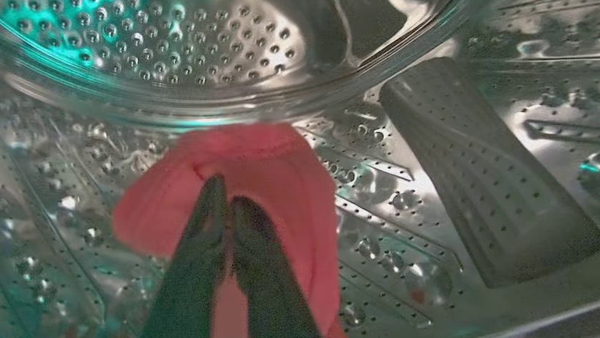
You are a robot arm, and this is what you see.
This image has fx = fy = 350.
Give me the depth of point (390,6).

309 millimetres.

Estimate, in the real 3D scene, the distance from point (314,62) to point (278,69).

35 millimetres.

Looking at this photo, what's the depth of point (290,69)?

334 millimetres.

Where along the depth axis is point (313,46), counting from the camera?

327 millimetres.

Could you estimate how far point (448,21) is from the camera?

315 millimetres.

